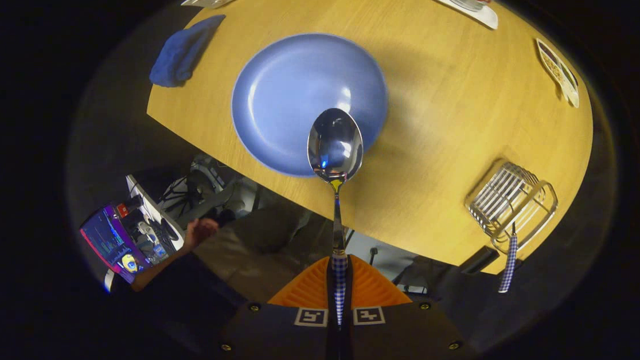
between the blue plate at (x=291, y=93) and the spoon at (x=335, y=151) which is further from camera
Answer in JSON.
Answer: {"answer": "blue plate"}
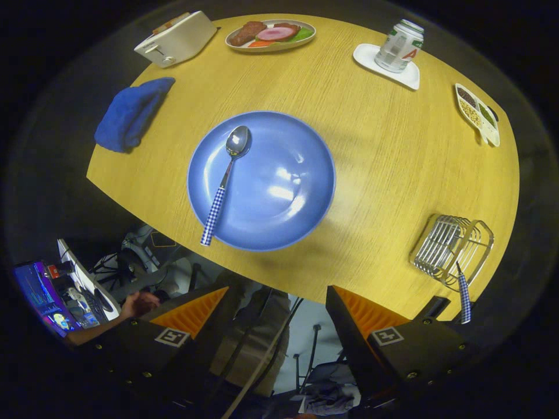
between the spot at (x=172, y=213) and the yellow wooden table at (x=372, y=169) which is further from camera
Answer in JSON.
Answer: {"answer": "spot at (x=172, y=213)"}
